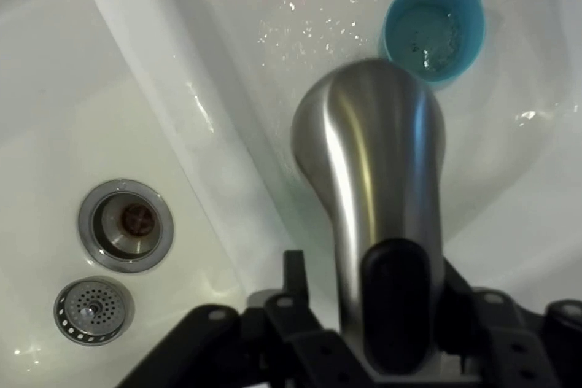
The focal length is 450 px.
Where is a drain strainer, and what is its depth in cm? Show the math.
Location: (89, 312)
Edges: (54, 311), (126, 311)
Size in pixels = 126 - 54 = 72 px
Physical size ≈ 8.1 cm
Distance = focal length × physical size / size in pixels = 450 × 8.1 / 72 = 50.6 cm
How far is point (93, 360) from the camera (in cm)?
54.5
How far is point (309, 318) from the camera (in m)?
0.116
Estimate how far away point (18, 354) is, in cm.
55.1
